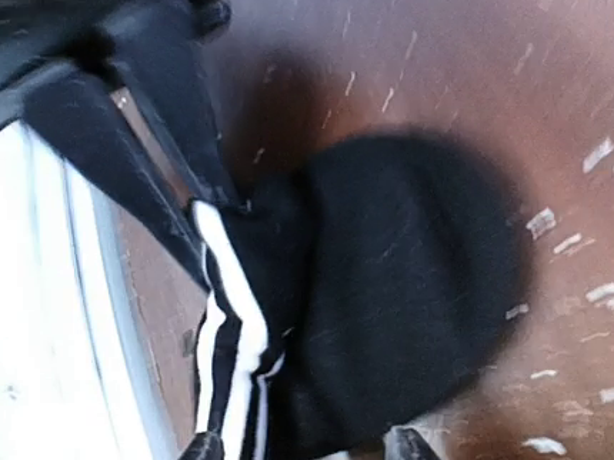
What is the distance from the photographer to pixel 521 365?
0.366 ft

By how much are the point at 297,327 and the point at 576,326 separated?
76mm

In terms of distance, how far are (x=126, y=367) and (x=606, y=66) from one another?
0.620 ft

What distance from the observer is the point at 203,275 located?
128mm

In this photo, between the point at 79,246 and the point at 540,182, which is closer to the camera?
the point at 540,182

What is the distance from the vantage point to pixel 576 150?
116mm

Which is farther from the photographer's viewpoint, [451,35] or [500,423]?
[451,35]

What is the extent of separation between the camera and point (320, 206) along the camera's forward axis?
14.6 cm

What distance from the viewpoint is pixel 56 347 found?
18.8cm

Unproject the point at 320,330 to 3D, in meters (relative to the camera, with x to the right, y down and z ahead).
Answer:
(0.004, 0.029, 0.136)

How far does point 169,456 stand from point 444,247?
11.5 centimetres

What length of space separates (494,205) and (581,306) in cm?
3.6

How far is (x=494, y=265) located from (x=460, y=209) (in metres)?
0.018

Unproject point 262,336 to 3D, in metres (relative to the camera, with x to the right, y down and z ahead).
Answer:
(-0.011, 0.027, 0.121)

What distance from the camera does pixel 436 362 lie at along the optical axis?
0.120 meters

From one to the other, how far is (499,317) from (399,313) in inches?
1.05

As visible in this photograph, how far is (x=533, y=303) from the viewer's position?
11.4cm

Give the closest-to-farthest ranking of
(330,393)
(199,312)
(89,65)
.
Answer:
(89,65) → (330,393) → (199,312)

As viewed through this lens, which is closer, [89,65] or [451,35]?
[89,65]

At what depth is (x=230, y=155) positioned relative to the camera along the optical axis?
167mm

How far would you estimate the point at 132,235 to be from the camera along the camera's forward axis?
18.1 cm

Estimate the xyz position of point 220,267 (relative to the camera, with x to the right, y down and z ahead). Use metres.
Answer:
(-0.022, 0.010, 0.123)

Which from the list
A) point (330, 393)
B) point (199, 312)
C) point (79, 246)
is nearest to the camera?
point (330, 393)
